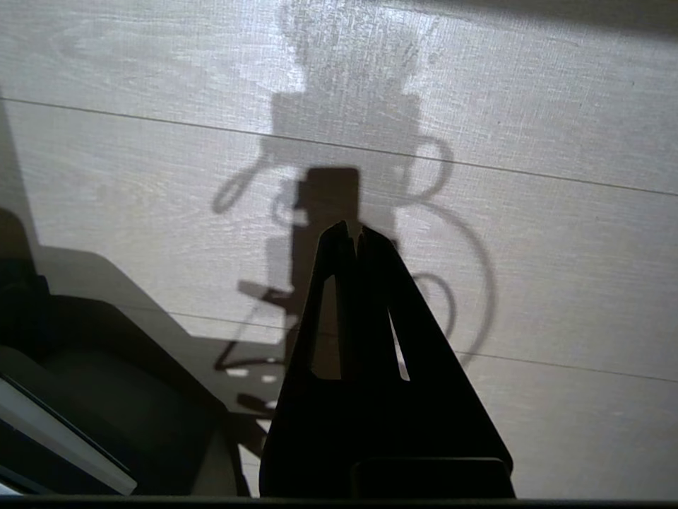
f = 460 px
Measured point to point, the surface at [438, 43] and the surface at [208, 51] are 193 millimetres apart.
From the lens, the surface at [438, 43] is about 380 millimetres away.
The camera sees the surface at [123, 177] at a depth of 417 millimetres.
